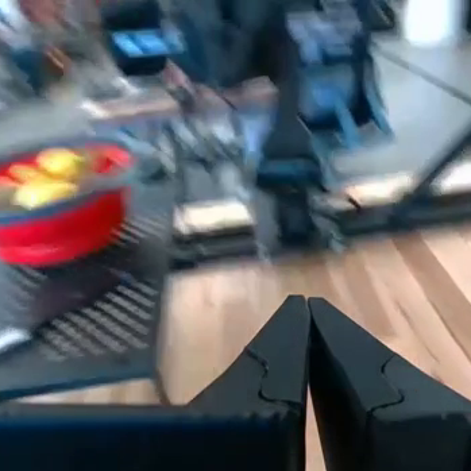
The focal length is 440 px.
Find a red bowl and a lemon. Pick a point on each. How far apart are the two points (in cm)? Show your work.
Red bowl: at (42, 236), depth ~ 40.2 cm
Lemon: at (39, 193), depth ~ 40.3 cm
Gap across the image ~ 4.0 cm
Depth gap = 40.3 - 40.2 = 0.1 cm
Distance = sqrt(gap across the image**2 + depth gap**2) = sqrt(4.0**2 + 0.1**2) = 4.0 cm
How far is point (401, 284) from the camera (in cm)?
57.0
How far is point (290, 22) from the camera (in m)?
0.30
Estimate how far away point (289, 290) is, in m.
0.59
